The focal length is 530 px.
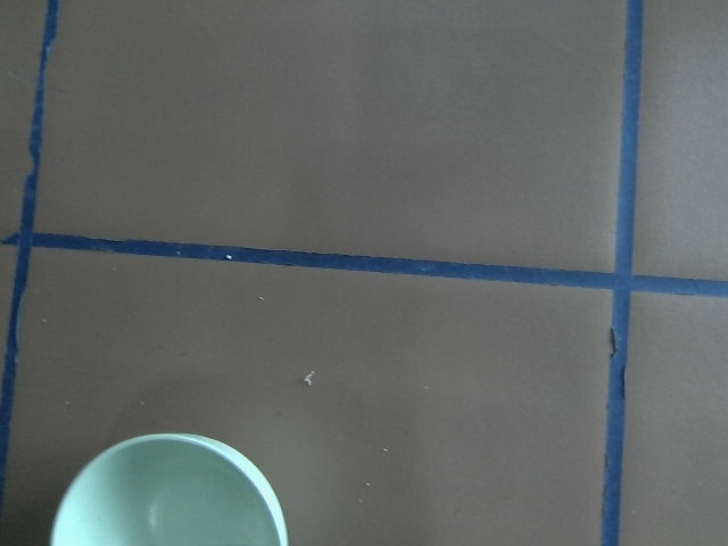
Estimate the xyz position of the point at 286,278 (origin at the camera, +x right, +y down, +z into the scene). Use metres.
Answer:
(-0.053, 0.005, 0.349)

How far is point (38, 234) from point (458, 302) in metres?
0.295

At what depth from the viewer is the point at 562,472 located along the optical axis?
32.5 cm

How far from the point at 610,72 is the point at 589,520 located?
0.922 feet

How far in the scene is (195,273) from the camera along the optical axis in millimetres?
356

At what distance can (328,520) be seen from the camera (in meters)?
0.338

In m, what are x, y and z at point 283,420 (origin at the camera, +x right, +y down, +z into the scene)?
(-0.053, 0.098, 0.344)

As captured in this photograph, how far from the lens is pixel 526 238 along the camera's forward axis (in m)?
0.335

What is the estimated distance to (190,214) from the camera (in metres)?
0.358

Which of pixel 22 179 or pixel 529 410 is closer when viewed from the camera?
pixel 529 410

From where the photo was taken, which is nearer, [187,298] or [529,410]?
[529,410]

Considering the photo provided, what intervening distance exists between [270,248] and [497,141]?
0.165 meters

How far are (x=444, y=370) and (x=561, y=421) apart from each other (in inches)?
3.07

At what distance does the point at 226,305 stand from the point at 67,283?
0.378 feet

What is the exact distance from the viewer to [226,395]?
0.349 meters

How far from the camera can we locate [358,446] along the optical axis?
338 mm

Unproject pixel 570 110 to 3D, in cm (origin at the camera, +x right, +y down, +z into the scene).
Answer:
(13.1, -10.3, 33.6)

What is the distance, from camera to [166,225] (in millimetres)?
360

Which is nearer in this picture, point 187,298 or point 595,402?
point 595,402

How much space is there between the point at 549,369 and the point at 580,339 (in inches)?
1.04

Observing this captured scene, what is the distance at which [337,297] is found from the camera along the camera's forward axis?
345 mm
